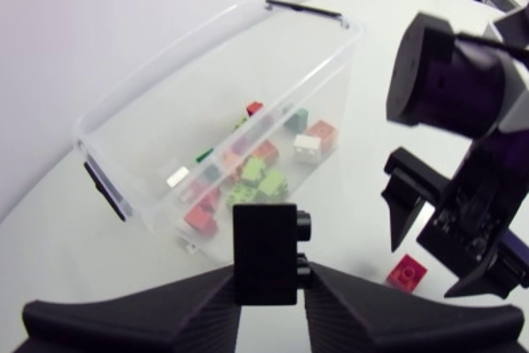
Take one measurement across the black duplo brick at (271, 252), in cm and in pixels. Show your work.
Real span ≈ 3.4 cm
Edges: (271, 203), (272, 305)
Span in pixels = √((272 − 271)² + (305 − 203)²) = 102 px
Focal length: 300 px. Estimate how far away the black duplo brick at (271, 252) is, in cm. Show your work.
Distance from the camera = focal length × real span / span in pixels = 300 × 3.4 / 102 = 10.0 cm
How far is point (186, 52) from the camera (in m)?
0.32
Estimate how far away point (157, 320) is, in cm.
4.7
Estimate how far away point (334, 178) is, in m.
0.38
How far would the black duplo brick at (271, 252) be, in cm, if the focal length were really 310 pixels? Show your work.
Distance from the camera = focal length × real span / span in pixels = 310 × 3.4 / 102 = 10.3 cm
